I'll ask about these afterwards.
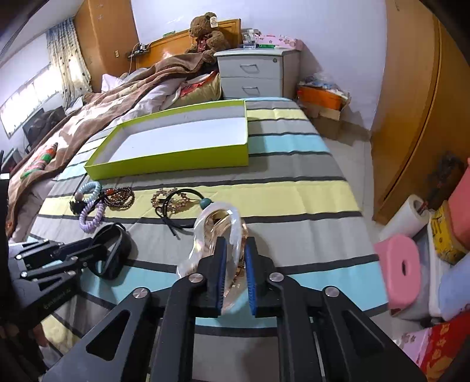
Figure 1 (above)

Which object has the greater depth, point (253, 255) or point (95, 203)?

point (95, 203)

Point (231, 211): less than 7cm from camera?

no

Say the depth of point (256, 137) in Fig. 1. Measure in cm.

26.4cm

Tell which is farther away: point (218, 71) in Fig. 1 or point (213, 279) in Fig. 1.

point (218, 71) in Fig. 1

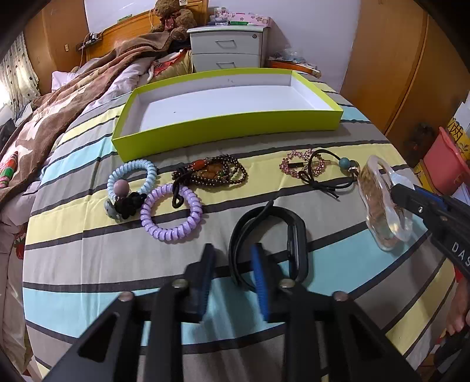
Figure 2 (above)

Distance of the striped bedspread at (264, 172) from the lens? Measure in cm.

16.4cm

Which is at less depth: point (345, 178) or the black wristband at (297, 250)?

the black wristband at (297, 250)

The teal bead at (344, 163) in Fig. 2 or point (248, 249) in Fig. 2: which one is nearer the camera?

point (248, 249) in Fig. 2

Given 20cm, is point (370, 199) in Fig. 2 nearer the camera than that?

yes

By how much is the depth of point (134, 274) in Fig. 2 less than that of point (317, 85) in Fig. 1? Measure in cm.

81.6cm

